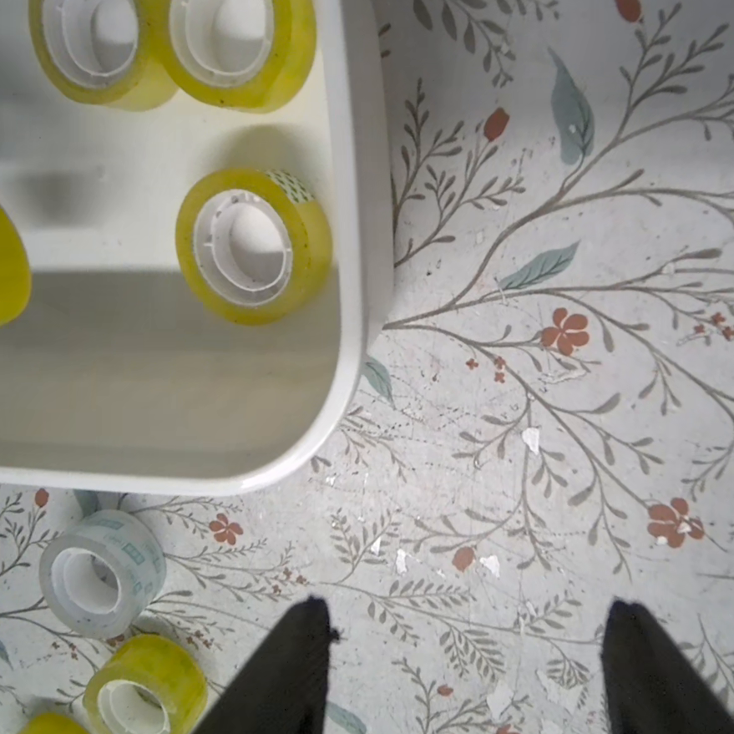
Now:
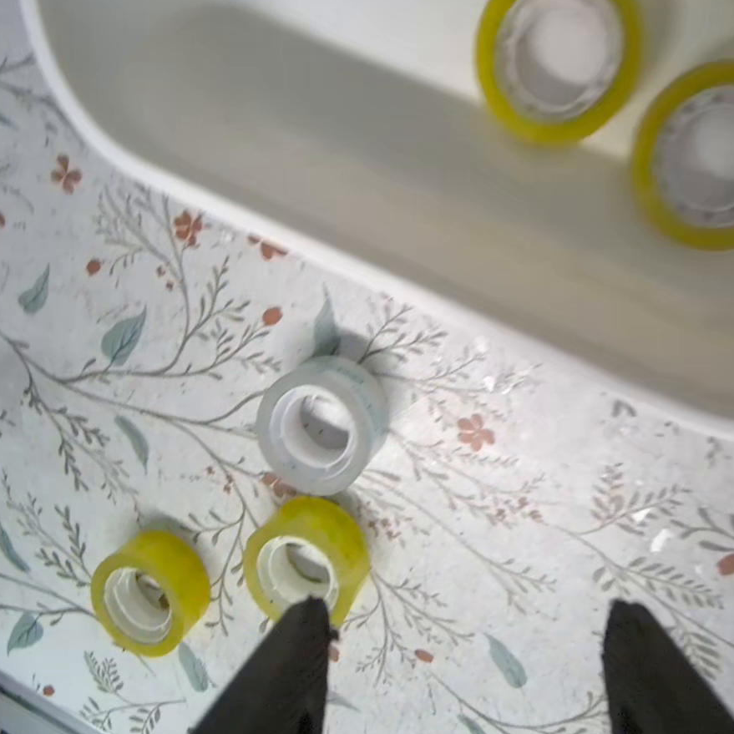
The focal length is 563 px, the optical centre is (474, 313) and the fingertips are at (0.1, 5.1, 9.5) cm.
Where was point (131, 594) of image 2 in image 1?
out of view
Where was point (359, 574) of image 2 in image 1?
[189, 690]
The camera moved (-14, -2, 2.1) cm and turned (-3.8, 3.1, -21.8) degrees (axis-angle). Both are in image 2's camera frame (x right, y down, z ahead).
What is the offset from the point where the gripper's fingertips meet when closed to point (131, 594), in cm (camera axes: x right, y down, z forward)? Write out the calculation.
Same point in image 1: out of view, so can't triangulate
Depth by eye ≈ 25.1 cm
Right of the camera ≈ -15.3 cm
Down from the camera ≈ 11.8 cm
From the fingertips = (right, down, depth) - fingertips = (-15.3, 11.8, 25.1) - (0.1, 5.1, 9.5) = (-15.4, 6.7, 15.6) cm
Between the fingers? no
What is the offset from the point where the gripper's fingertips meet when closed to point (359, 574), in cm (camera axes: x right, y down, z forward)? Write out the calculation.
Same point in image 1: (189, 690)
Lens distortion: small
With the camera's turn undone = (189, 690) rotated by (3.8, -3.1, 21.8) degrees = (47, 515)
Shift in x = 47 - 359 = -312 px
Pixels from centre = 47 - 474 = -427 px
Depth = (focal length · move right - pixels from centre · move ahead) / shift = (563 · (-14) - (-427) · 2.1) / (-312) = (-7882 - (-896.7)) / (-312) = -6985.3 / (-312) = 22.4 cm
Right of the camera ≈ -4.6 cm
Down from the camera ≈ 9.7 cm
From the fingertips = (right, down, depth) - fingertips = (-4.6, 9.7, 22.4) - (0.1, 5.1, 9.5) = (-4.7, 4.6, 12.9) cm
Between the fingers? no
